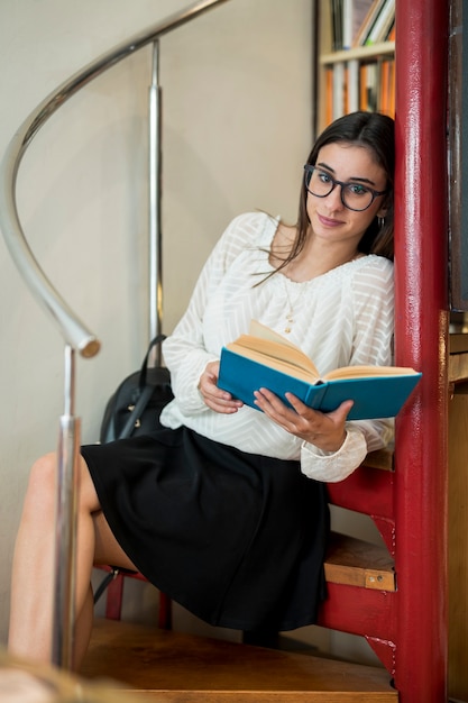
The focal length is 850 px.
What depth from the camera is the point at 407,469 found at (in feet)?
5.50

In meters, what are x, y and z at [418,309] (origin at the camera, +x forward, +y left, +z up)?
(1.66, -0.36, 0.08)

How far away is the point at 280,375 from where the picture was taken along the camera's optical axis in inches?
54.2

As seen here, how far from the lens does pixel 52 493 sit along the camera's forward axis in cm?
154

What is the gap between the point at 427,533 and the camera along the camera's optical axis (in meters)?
1.66

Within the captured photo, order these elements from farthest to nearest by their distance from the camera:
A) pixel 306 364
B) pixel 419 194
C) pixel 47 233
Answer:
pixel 47 233 → pixel 419 194 → pixel 306 364

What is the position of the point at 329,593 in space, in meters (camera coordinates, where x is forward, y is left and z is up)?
(1.75, -0.20, -0.50)

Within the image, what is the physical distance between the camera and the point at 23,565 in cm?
150

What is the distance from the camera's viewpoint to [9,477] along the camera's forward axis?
6.46 ft

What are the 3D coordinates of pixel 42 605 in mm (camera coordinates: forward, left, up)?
(1470, 333, -441)

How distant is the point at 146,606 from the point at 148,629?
0.28 metres

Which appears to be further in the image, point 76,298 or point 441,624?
point 76,298

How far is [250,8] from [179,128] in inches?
20.3

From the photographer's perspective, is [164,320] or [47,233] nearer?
[47,233]

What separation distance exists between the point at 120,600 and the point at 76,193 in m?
1.06

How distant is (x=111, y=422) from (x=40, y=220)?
1.69 feet

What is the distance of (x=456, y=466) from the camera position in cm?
190

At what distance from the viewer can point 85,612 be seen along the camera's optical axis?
159 centimetres

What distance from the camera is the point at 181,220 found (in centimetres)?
242

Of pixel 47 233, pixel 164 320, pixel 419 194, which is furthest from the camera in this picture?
pixel 164 320

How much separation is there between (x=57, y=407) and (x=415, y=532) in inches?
36.2

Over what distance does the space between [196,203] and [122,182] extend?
12.3 inches
